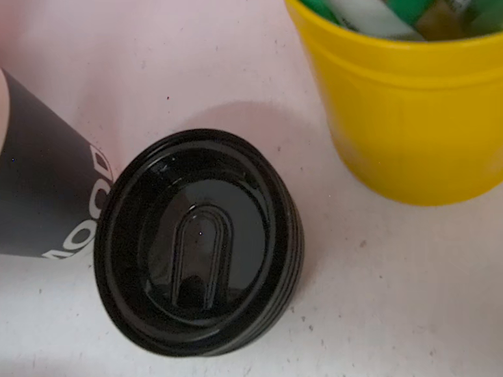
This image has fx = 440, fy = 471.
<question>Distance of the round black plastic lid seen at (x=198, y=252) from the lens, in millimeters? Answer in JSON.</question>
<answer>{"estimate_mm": 199}</answer>
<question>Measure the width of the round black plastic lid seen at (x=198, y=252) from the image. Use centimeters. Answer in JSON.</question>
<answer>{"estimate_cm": 9.6}</answer>
